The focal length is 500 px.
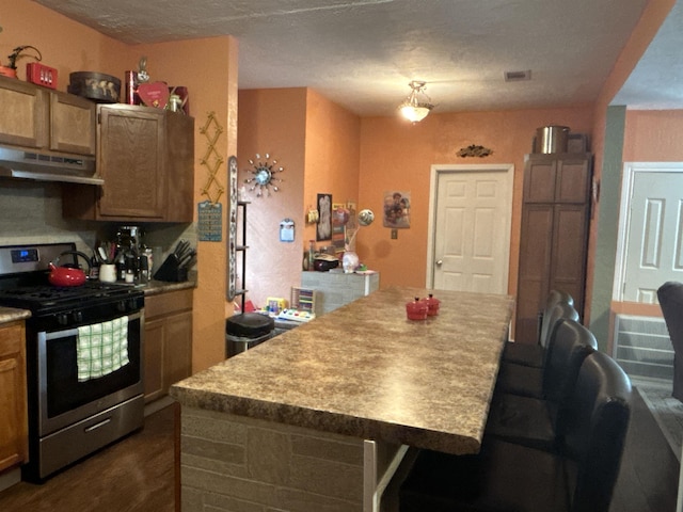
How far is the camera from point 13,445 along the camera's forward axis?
2.40 m

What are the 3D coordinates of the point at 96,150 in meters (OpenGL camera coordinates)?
(-1.52, 0.65, -3.12)

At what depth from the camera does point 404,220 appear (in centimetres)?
593

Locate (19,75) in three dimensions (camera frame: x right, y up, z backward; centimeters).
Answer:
(-185, 104, -291)

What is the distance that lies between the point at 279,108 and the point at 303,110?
0.85 feet

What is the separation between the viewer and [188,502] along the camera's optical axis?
4.47ft

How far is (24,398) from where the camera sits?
245cm

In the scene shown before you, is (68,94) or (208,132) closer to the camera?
(68,94)

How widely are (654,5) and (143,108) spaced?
9.74 ft

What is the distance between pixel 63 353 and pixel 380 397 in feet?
6.50

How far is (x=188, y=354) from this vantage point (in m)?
3.59

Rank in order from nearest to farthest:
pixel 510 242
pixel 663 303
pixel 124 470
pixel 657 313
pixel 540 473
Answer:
1. pixel 540 473
2. pixel 124 470
3. pixel 663 303
4. pixel 657 313
5. pixel 510 242

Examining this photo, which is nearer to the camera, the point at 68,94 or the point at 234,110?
the point at 68,94

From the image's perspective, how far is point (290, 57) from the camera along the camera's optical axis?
12.4 ft

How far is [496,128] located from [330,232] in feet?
7.07

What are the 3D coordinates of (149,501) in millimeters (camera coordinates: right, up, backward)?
(-893, -1147, -2352)

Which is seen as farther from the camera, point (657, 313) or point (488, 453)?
point (657, 313)

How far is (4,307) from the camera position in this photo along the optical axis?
2465 millimetres

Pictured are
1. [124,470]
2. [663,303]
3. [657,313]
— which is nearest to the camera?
[124,470]

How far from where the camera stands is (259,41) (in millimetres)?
3477

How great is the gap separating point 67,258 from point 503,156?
4.32 meters

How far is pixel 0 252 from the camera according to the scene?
2842mm

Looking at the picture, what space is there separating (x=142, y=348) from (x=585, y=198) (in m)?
3.99
